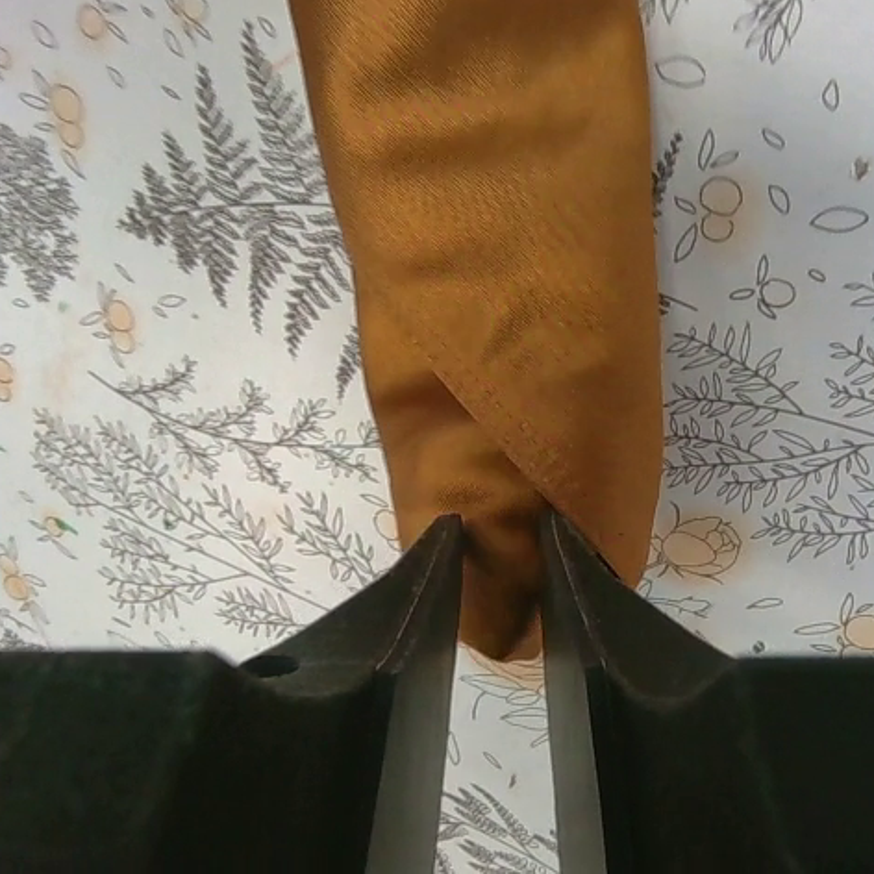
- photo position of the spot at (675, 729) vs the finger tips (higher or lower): lower
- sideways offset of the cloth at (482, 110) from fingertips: 3 mm to the left
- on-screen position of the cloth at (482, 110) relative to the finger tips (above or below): above
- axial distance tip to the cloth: 56 mm
